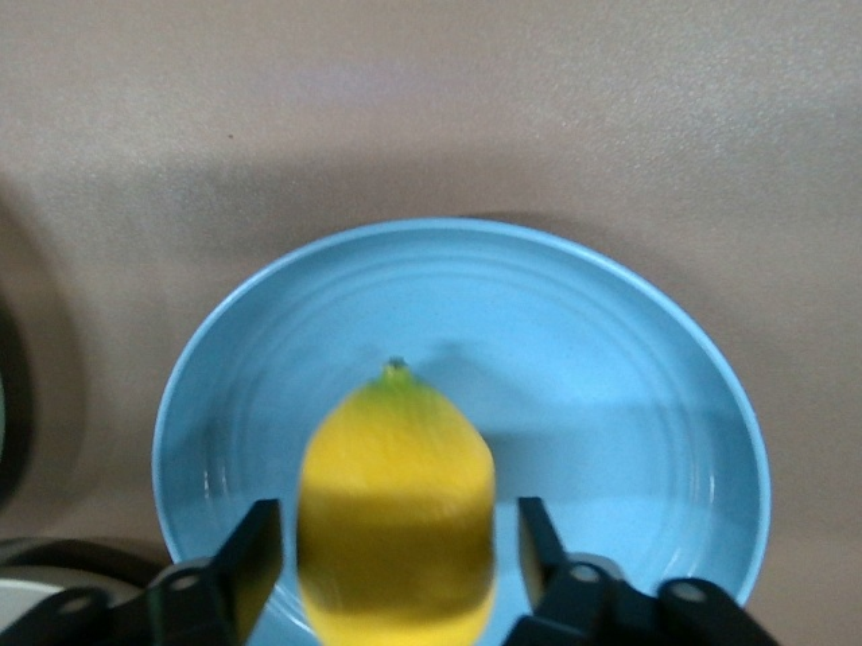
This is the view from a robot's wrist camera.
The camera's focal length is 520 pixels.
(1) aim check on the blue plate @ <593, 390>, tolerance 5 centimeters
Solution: No
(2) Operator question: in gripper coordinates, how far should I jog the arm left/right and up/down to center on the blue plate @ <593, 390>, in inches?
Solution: You'd move 2.5 inches right and 1.5 inches up.
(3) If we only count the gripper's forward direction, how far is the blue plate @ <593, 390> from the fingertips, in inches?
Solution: Close to 0.3 inches.
